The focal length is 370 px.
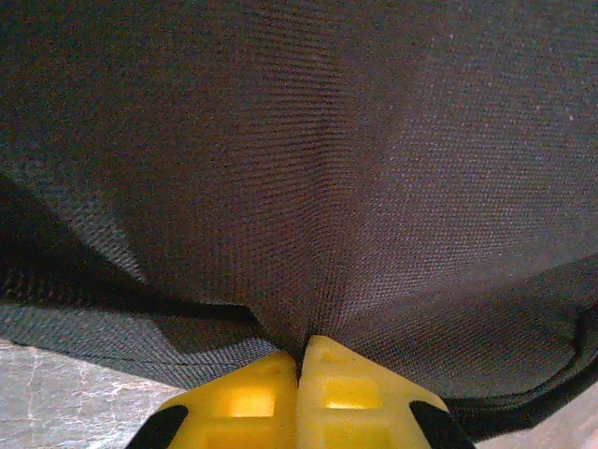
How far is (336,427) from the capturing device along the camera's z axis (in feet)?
0.205

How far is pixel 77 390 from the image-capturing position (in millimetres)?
168

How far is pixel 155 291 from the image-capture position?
0.381 ft

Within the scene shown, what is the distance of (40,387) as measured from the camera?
16.0 centimetres

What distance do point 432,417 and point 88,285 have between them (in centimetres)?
10.0

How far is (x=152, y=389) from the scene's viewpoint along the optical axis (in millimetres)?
182

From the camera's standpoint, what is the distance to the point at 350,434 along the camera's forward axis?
0.062 m

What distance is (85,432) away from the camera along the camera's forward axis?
17.8 cm

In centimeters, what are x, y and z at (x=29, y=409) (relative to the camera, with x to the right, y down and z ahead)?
(-11.8, 8.2, 16.2)

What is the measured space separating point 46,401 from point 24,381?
0.050ft

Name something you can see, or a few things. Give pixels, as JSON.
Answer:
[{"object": "student bag", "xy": [318, 169]}]

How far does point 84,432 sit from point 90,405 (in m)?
0.017

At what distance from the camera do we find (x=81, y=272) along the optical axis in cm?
11.0

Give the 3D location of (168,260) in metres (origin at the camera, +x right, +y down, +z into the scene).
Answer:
(-0.040, 0.011, 0.116)
